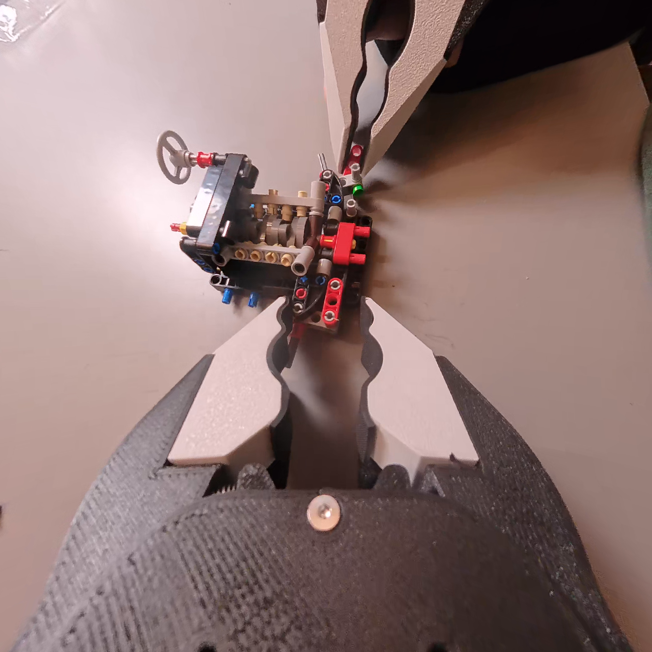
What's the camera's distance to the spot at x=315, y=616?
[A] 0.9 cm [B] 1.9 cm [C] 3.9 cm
[C]
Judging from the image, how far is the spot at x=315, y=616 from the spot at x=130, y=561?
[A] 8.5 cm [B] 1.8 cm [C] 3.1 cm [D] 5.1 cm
[C]
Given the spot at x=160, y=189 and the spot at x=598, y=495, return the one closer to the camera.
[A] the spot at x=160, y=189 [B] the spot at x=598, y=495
[B]
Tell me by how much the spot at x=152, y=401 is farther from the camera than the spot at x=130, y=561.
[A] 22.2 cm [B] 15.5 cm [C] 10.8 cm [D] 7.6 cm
[C]
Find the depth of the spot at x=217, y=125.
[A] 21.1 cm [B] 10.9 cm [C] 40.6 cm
[A]
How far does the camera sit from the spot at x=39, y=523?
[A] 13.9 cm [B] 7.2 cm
[A]
